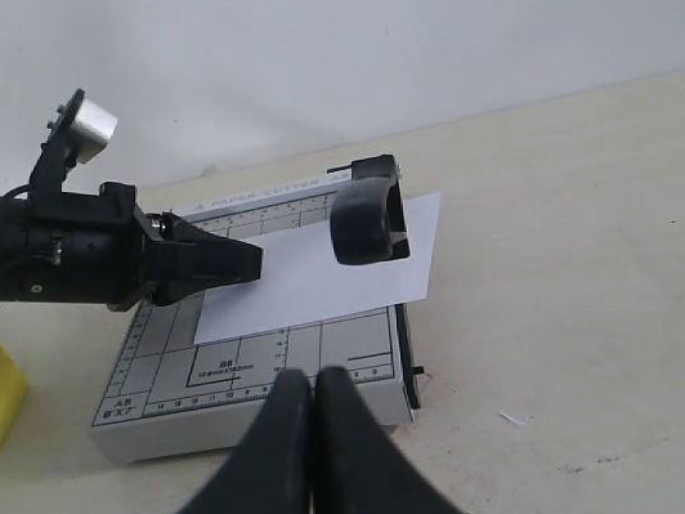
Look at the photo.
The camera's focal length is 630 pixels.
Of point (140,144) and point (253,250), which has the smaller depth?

Of point (140,144) and point (253,250), nearest the camera position is point (253,250).

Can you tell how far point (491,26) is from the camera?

The photo places point (491,26) at a depth of 57.0 cm.

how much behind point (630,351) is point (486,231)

Depth-wise, point (486,231) exceeds point (630,351) by 11.9 cm.

